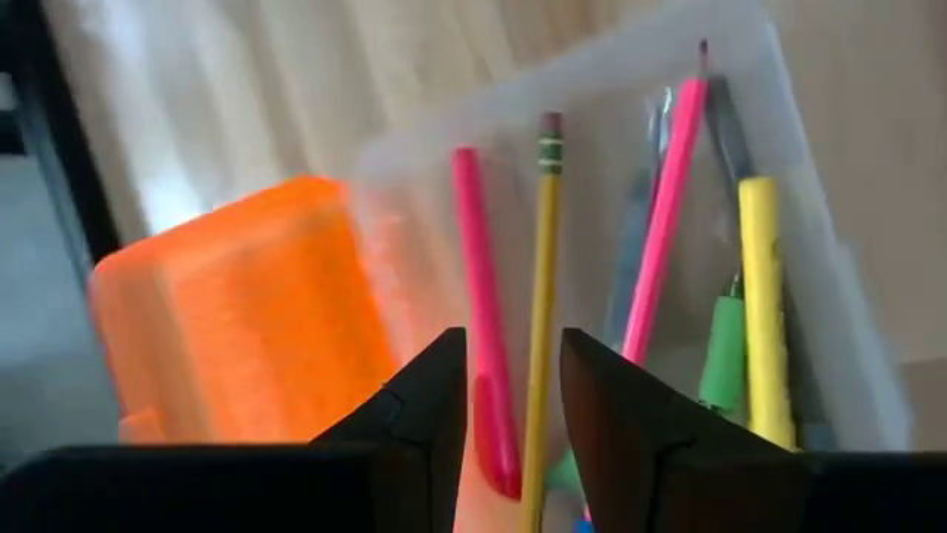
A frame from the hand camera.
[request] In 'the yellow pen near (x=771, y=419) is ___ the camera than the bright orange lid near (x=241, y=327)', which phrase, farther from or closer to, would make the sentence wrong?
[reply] farther from
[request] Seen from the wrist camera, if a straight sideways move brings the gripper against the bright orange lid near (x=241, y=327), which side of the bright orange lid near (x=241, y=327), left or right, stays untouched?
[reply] left
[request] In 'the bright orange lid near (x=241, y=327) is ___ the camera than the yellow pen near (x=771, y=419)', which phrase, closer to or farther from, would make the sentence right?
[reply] farther from
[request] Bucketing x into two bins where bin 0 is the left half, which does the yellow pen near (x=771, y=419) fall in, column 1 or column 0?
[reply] column 1
